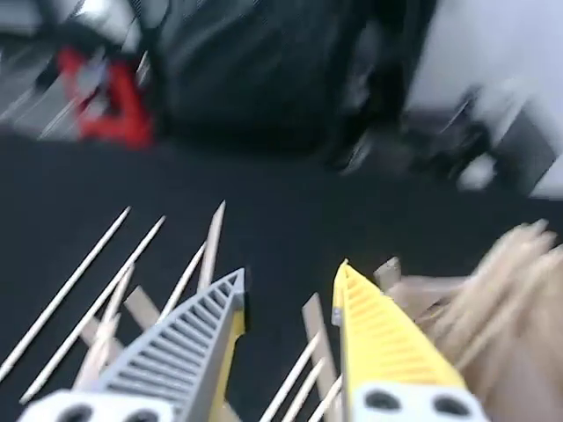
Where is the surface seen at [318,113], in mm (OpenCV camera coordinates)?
(100, -196, 850)

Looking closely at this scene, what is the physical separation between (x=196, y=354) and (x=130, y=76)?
1.326m

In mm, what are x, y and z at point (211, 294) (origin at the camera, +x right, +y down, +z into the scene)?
(-17, 26, 116)

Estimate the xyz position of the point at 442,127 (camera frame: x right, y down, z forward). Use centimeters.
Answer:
(70.2, -32.4, 164.8)

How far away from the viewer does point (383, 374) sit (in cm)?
8.4

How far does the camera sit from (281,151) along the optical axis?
92.3 centimetres

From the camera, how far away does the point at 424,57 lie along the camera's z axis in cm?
154.5

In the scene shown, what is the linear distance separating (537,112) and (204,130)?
38.65 inches

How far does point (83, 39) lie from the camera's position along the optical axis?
1.160 meters

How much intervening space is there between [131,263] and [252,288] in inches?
4.85

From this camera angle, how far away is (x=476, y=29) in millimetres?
1399

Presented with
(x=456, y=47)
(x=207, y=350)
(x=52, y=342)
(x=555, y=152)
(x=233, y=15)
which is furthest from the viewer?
(x=456, y=47)

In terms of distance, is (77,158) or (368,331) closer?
(368,331)

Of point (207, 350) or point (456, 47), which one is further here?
point (456, 47)

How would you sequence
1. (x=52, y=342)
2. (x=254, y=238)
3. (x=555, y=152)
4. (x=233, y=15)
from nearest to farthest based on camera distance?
(x=52, y=342) < (x=254, y=238) < (x=233, y=15) < (x=555, y=152)

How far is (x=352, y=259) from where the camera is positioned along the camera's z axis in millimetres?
410

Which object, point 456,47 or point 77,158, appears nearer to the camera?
point 77,158

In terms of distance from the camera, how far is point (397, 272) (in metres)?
0.403

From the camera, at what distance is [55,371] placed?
319 mm

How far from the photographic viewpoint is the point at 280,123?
0.863 metres

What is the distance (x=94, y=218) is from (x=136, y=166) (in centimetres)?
9.0

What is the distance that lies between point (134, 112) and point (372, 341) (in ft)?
4.643

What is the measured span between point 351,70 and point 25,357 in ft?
2.388
